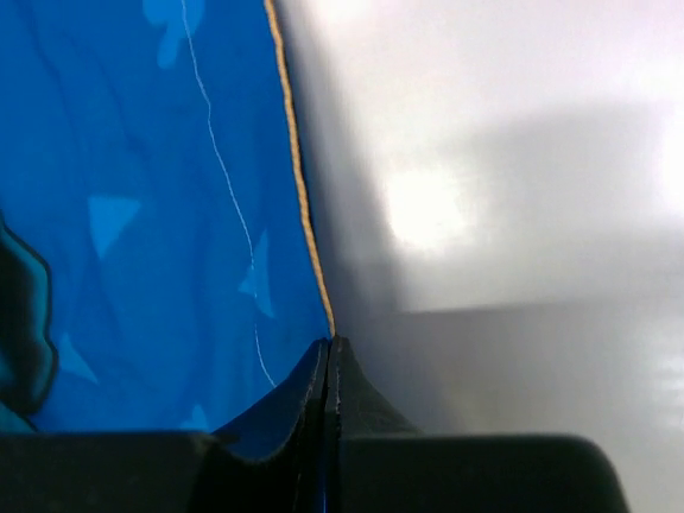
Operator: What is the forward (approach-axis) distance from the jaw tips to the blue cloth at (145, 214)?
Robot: Around 2.9 inches to go.
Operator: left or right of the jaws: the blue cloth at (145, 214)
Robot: Left, no doubt.
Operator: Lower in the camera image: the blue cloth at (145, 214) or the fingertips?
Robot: In the camera image, the fingertips appear lower than the blue cloth at (145, 214).
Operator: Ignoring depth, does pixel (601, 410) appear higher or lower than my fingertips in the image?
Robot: Pixel (601, 410) is lower in the image.
